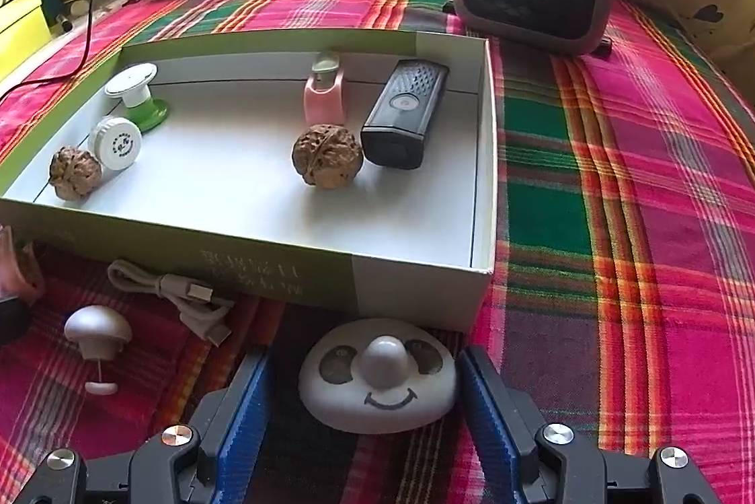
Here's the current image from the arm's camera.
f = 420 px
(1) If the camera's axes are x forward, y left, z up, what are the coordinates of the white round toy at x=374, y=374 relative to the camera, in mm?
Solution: [102, -3, -31]
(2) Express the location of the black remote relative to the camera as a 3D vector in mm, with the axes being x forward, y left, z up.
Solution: [161, -14, 50]
